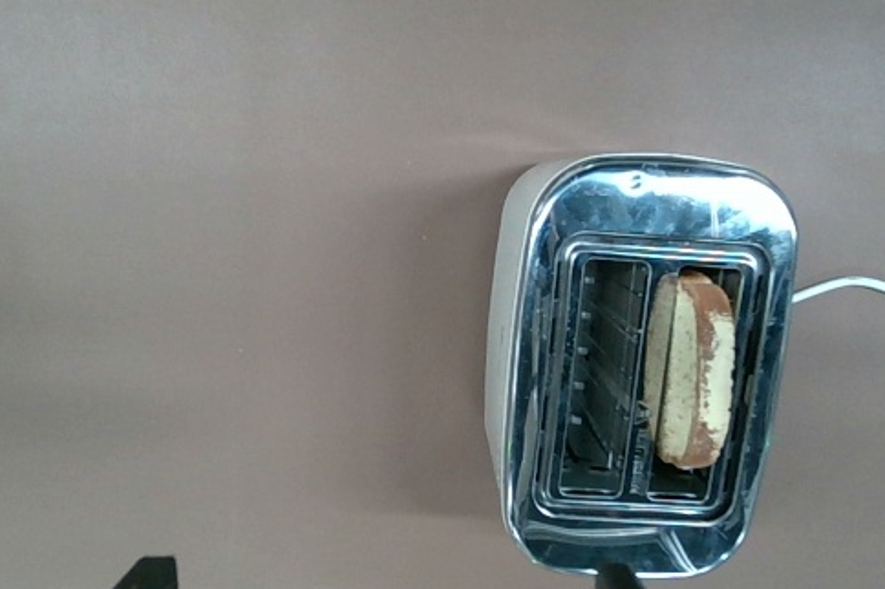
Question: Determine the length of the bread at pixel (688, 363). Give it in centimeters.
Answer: Estimated 10.5 centimeters.

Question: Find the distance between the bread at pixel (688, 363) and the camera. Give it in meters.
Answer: The camera is 0.367 meters from the bread at pixel (688, 363).

